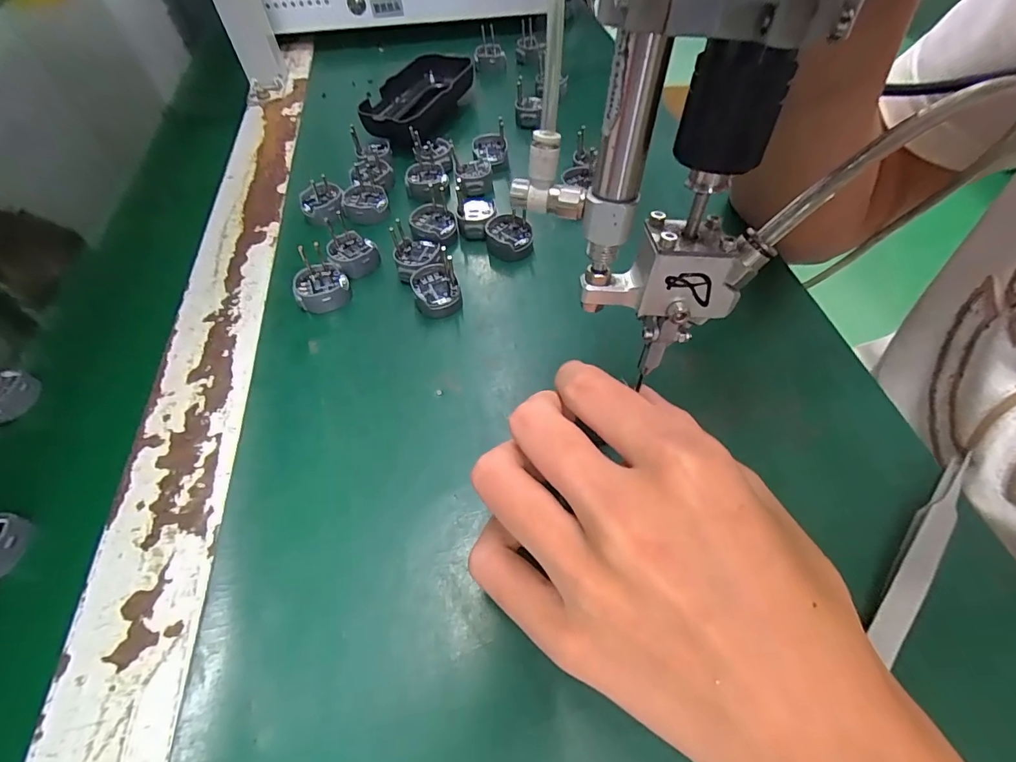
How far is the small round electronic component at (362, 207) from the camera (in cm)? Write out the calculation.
Edges: (340, 204), (389, 204)
Actual size ≈ 3.2 cm
Size in the image = 389 - 340 = 49 px
Focal length ≈ 460 px
Distance = focal length · actual size / size in the image = 460 · 3.2 / 49 = 30.0 cm
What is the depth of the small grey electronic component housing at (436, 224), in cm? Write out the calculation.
Edges: (408, 224), (457, 224)
Actual size ≈ 3.0 cm
Size in the image = 457 - 408 = 49 px
Distance = focal length · actual size / size in the image = 460 · 3.0 / 49 = 28.2 cm
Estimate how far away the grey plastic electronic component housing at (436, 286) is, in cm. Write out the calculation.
Edges: (428, 264), (444, 318)
Actual size ≈ 3.0 cm
Size in the image = √((444 - 428)² + (318 - 264)²) = 56 px
Distance = focal length · actual size / size in the image = 460 · 3.0 / 56 = 24.6 cm
